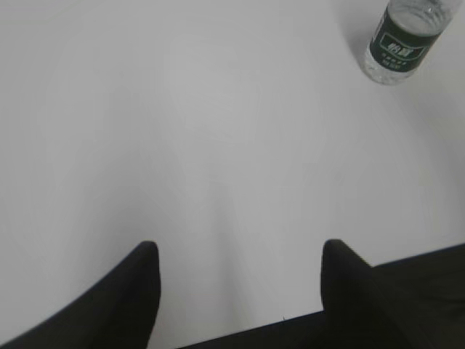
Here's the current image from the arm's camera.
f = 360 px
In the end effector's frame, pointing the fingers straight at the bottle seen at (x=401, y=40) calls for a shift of 15.7 centimetres right and 6.1 centimetres up.
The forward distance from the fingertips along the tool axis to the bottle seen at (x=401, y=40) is 26.6 centimetres.
